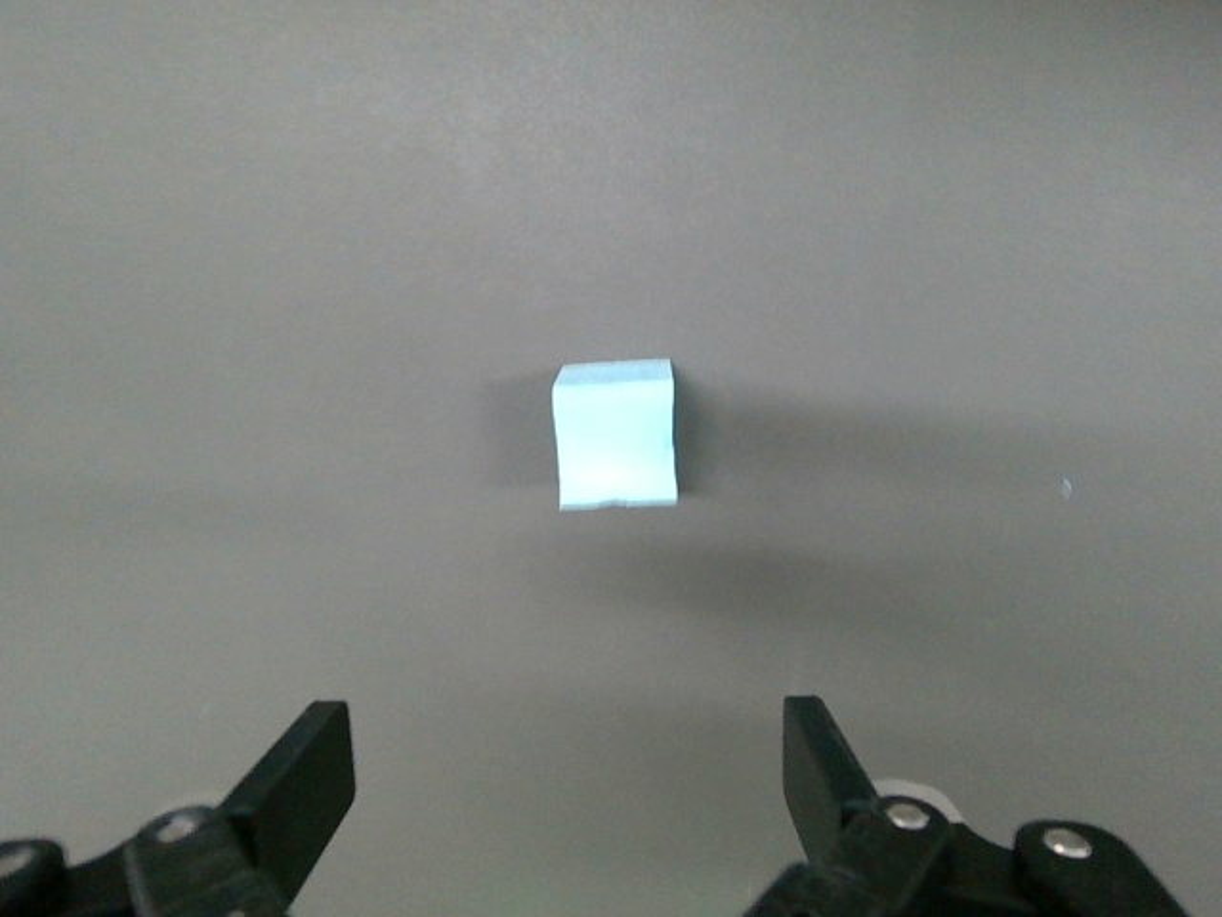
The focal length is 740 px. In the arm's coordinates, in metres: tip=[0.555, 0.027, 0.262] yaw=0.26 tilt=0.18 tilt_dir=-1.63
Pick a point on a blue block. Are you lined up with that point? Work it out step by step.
Blue block: pixel (617, 436)
Spot straight below the gripper: (621, 473)
Gap right in the picture ≈ -0.001 m
Gap up in the picture ≈ 0.019 m
Picture right, in the arm's axes = (cos(yaw), sin(yaw)) = (cos(0.26), sin(0.26)) = (0.966, 0.257)
Picture up, in the arm's axes = (-sin(yaw), cos(yaw)) = (-0.257, 0.966)
Move = gap right × picture right + gap up × picture up = -0.001 × (0.966, 0.257) + 0.019 × (-0.257, 0.966) = (-0.006, 0.018) m
Goal = tip + move = (0.555, 0.027) + (-0.006, 0.018) = (0.549, 0.045) m
Length of the move = √((-0.006)² + 0.018²) = 0.019 m
Lined up (within 0.02 m)? 0.019 < 0.02, so yes
